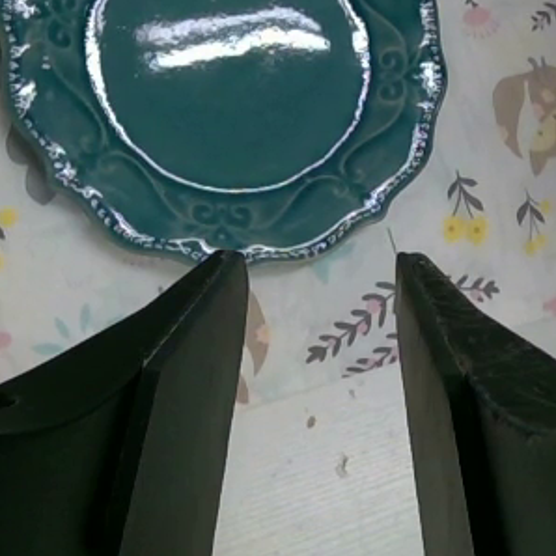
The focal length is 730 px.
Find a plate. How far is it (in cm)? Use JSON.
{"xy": [224, 77], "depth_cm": 34.1}
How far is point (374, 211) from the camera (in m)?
0.350
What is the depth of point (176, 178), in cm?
32.5
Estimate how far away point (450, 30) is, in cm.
39.1
